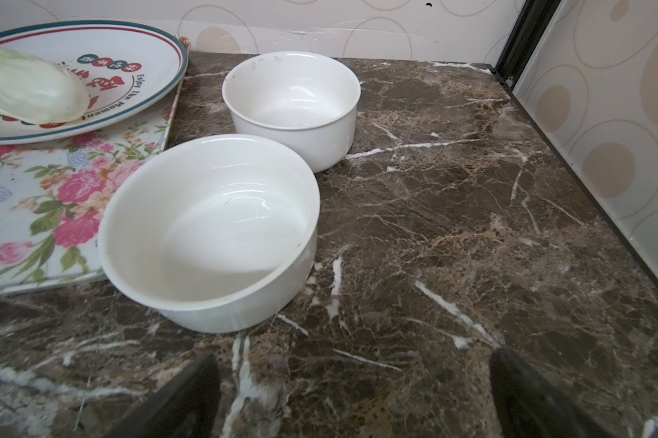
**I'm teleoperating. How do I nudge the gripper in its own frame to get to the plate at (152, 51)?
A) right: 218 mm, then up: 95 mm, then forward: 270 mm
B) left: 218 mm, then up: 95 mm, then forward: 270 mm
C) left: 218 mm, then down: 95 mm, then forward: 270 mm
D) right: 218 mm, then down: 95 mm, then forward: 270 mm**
B)

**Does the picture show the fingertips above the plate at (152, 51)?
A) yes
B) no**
B)

